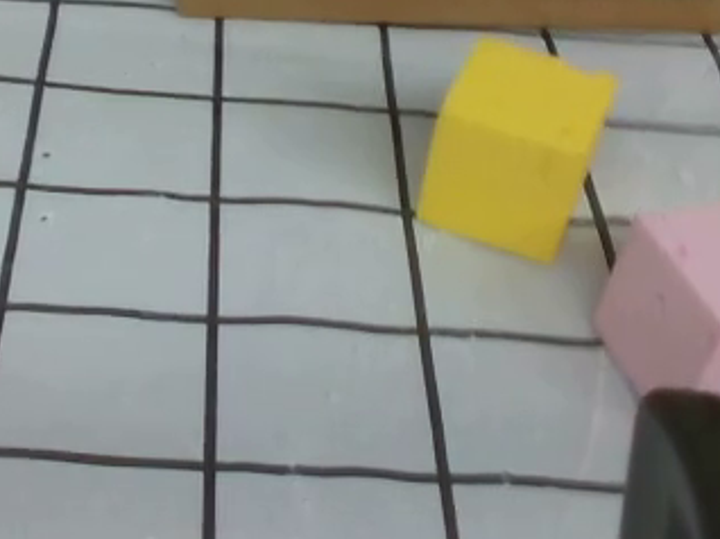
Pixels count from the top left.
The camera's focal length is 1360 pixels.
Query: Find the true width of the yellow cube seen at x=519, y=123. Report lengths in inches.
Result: 1.4 in
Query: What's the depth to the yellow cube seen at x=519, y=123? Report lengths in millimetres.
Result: 321 mm
